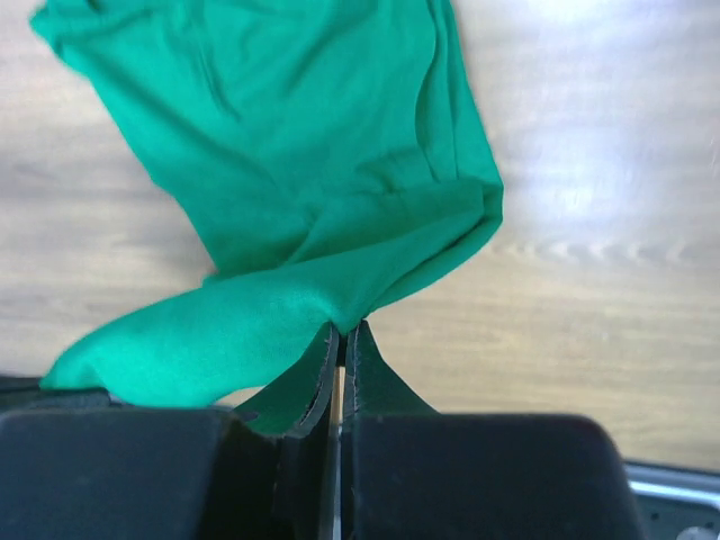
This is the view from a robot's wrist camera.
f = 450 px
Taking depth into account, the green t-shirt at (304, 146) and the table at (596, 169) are seven inches apart.
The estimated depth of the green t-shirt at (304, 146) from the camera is eleven inches.
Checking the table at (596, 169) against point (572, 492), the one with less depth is point (572, 492).
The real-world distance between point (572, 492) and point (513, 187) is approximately eleven inches.
